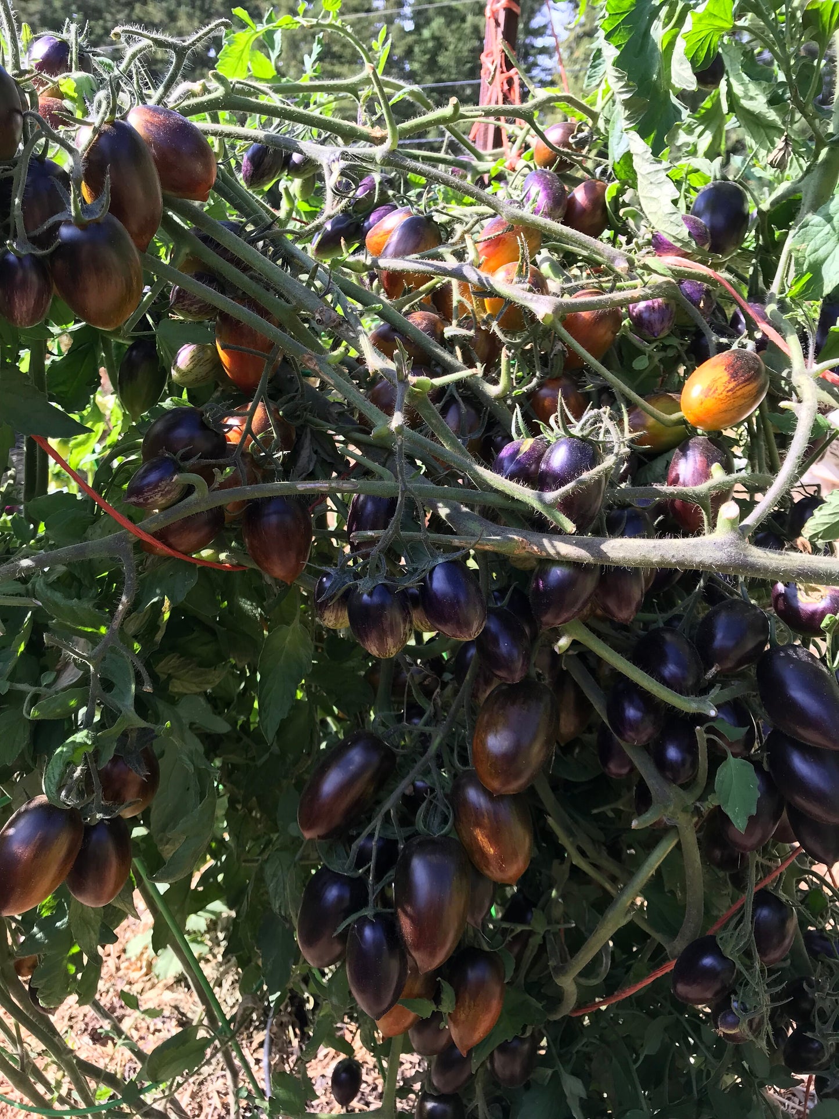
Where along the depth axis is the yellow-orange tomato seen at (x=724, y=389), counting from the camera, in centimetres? The camera is 41.8 cm from the yellow-orange tomato seen at (x=724, y=389).
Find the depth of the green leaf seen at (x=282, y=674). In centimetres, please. It's roughly 45.4 cm from the lens.
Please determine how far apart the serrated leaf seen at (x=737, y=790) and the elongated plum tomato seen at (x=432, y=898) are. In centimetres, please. Approximately 12.0 cm.
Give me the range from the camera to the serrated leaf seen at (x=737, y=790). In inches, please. Roughly 15.2 in.
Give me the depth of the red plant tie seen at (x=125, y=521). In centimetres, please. It's 39.2 cm away.
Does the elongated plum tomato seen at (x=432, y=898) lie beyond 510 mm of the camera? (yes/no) No.
